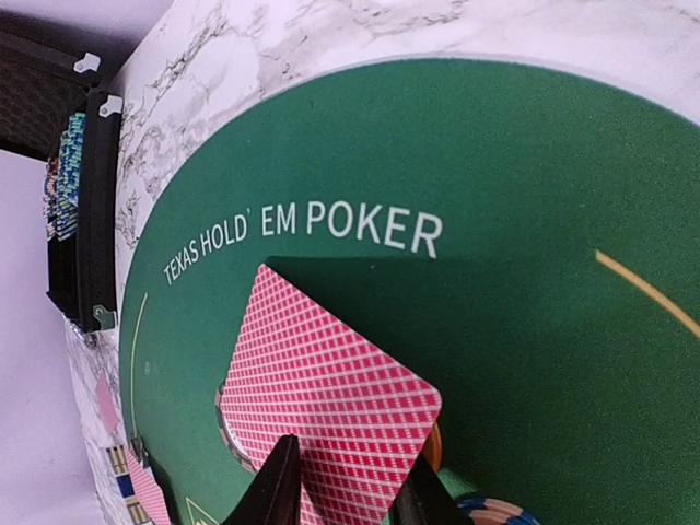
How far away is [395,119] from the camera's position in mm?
99

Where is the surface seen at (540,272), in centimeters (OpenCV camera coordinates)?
(4.4, 0.3, 7.5)

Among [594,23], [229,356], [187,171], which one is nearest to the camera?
[594,23]

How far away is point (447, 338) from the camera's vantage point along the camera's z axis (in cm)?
9.0

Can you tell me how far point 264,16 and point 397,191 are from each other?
112 millimetres

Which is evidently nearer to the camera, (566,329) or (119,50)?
(566,329)

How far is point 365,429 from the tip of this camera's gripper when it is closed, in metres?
0.02

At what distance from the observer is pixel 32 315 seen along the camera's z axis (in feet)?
1.69

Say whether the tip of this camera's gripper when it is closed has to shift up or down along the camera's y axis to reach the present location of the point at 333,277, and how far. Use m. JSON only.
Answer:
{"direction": "up", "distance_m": 0.046}

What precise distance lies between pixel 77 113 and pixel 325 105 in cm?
28.5

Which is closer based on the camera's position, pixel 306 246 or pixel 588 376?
pixel 588 376

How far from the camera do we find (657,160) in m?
0.06

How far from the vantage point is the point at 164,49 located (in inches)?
8.62

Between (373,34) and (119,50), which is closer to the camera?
(373,34)

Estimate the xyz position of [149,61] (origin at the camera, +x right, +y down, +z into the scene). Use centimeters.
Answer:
(-14.9, -15.3, 23.9)

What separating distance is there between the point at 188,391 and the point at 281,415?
0.355 ft

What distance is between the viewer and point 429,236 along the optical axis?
0.308 ft

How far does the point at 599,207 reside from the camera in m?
0.07

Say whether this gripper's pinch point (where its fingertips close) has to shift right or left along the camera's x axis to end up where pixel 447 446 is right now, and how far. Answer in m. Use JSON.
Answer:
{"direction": "right", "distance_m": 0.027}

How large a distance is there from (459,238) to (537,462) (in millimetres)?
59

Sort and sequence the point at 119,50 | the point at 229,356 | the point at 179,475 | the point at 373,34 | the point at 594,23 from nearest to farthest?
1. the point at 594,23
2. the point at 373,34
3. the point at 229,356
4. the point at 179,475
5. the point at 119,50

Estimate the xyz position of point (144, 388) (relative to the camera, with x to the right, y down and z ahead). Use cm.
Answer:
(-14.2, 9.4, 23.7)

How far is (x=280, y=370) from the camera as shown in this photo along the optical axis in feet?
0.36

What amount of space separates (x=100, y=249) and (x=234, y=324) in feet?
0.65

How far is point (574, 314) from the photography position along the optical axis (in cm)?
7.0

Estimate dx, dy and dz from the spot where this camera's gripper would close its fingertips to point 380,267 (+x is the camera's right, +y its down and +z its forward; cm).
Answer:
(1.0, -5.0, 1.0)
